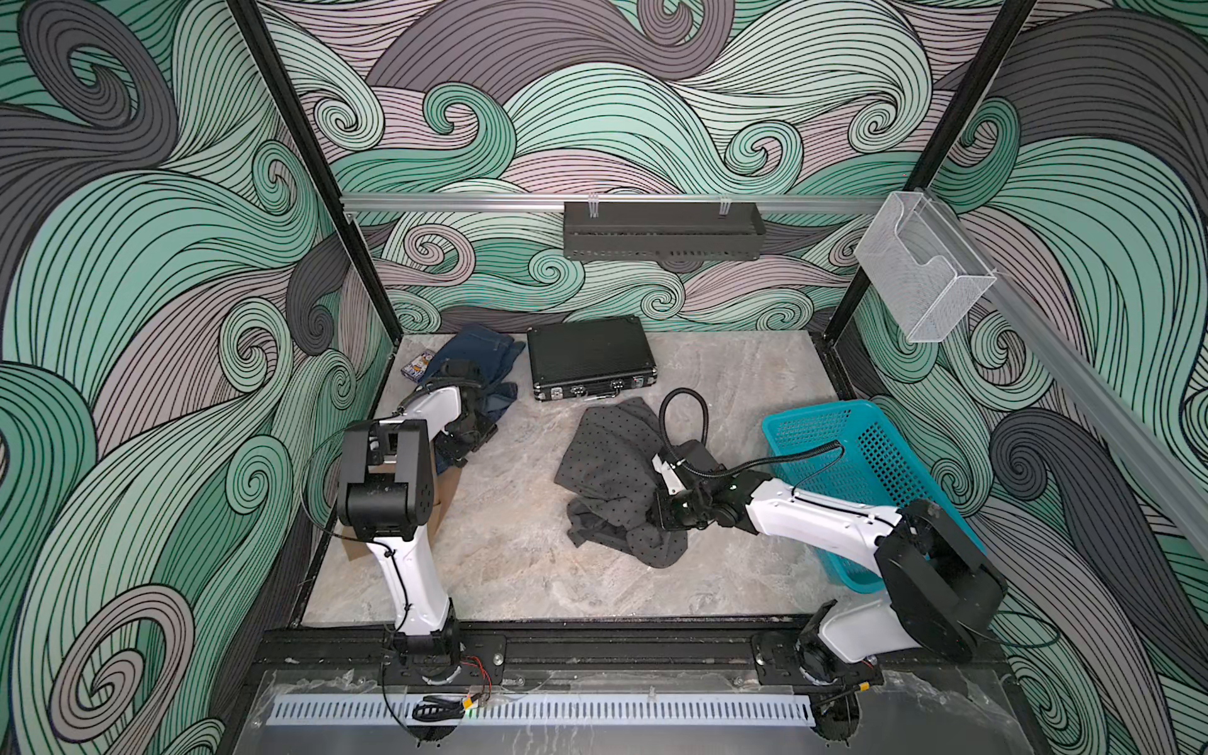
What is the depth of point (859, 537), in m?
0.480
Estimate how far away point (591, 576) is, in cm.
84.3
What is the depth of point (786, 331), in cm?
126.2
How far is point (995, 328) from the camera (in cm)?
77.7
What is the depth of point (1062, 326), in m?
0.667
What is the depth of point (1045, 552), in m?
0.698
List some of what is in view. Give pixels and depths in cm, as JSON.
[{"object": "black hard case", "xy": [587, 356], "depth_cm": 112.9}, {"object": "black base rail", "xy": [973, 654], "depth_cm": 42.1}, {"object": "aluminium side rail", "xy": [1091, 389], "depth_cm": 59.8}]
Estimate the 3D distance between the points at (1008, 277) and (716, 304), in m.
0.588
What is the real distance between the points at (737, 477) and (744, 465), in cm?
3.3
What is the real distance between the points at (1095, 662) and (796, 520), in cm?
49.5
